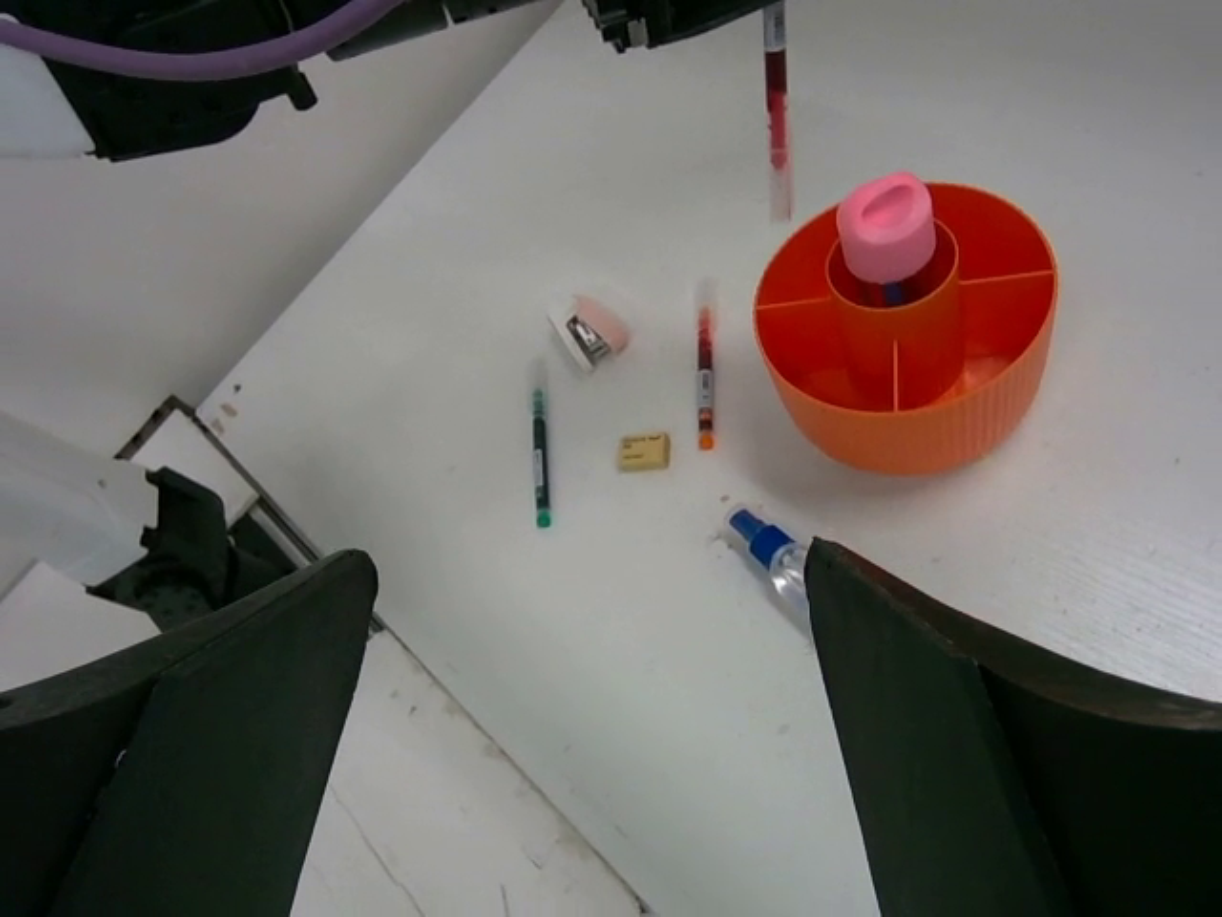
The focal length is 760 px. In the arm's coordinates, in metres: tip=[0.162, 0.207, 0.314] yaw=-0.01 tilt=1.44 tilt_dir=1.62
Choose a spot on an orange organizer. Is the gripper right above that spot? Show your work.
Orange organizer: at (902, 390)
Going straight down, the gripper lands at: (831, 784)
Offset right in the image: about 0.075 m
Offset up in the image: about 0.181 m
Image right, in the arm's axes = (cos(yaw), sin(yaw)) = (cos(-0.01), sin(-0.01)) = (1.000, -0.010)
Image up, in the arm's axes = (-sin(yaw), cos(yaw)) = (0.010, 1.000)
Move = offset right * image right + offset up * image up = 0.075 * (1.000, -0.010) + 0.181 * (0.010, 1.000) = (0.077, 0.180) m
Goal = tip + move = (0.162, 0.207) + (0.077, 0.180) = (0.239, 0.387) m
Distance to move = sqrt(0.077^2 + 0.180^2) = 0.196 m
Lined up (within 0.02 m)? 0.196 >= 0.02, so no
